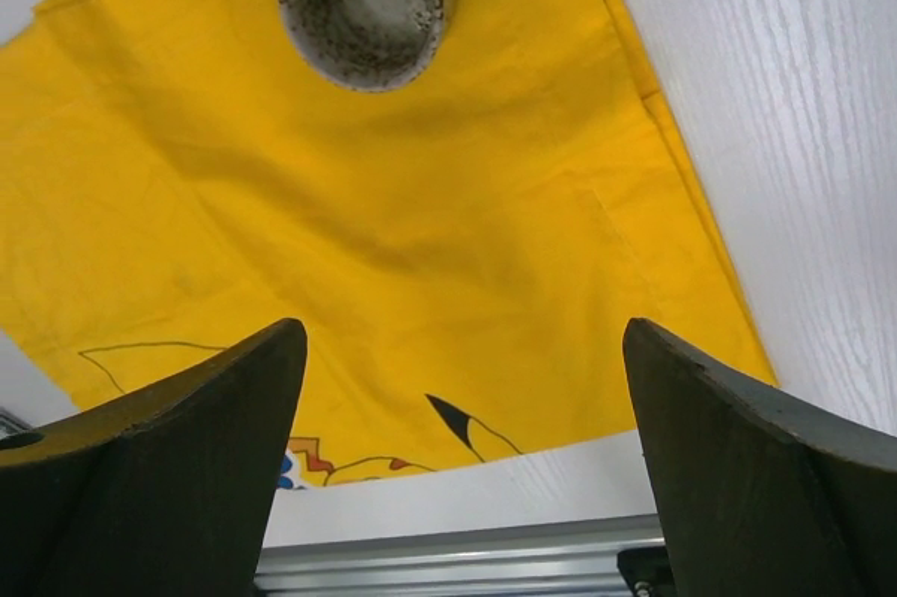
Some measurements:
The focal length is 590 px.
How far off is the cloth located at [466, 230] from the hand's fingertips?
A: 8.6 centimeters
B: 18.4 centimeters
Answer:
B
